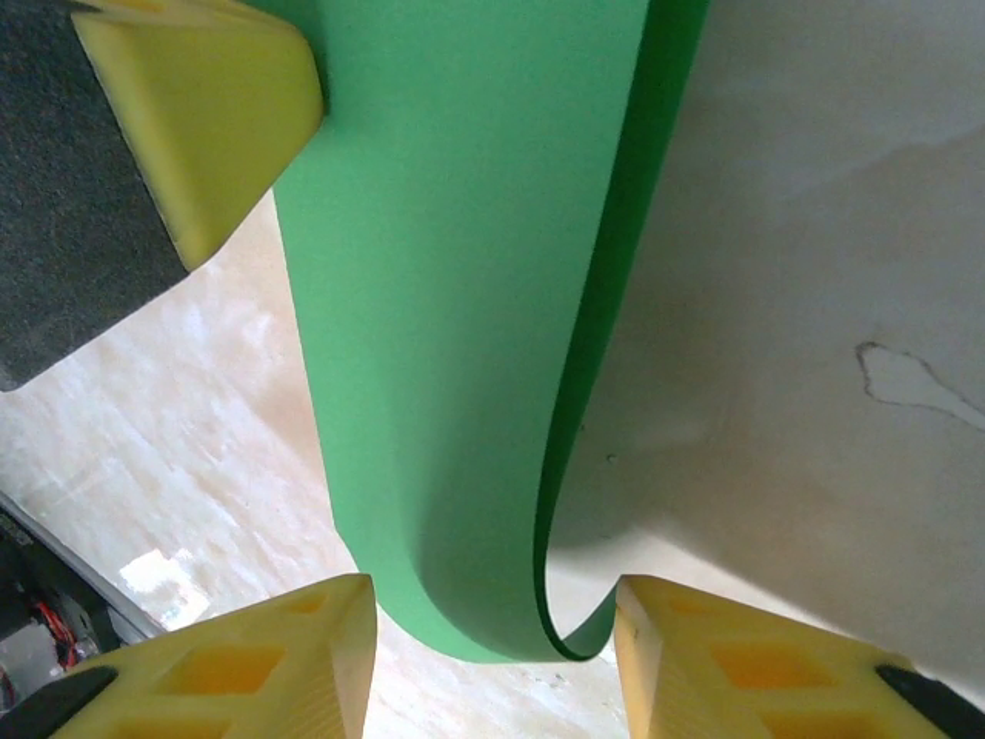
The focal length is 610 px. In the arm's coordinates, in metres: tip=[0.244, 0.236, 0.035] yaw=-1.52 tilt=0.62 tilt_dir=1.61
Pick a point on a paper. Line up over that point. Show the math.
Paper: at (445, 307)
Spot straight below the gripper: (576, 517)
Error right in the image ≈ -0.026 m
Error up in the image ≈ 0.036 m
Image right, in the arm's axes = (cos(yaw), sin(yaw)) = (cos(-1.52), sin(-1.52)) = (0.051, -0.999)
Image up, in the arm's axes = (-sin(yaw), cos(yaw)) = (0.999, 0.051)
Move = error right * image right + error up * image up = -0.026 * (0.051, -0.999) + 0.036 * (0.999, 0.051) = (0.035, 0.028) m
Goal = tip + move = (0.244, 0.236) + (0.035, 0.028) = (0.279, 0.264) m
Length of the move = sqrt(0.035^2 + 0.028^2) = 0.045 m
Lined up before moving (within 0.02 m)? 0.045 >= 0.02, so no
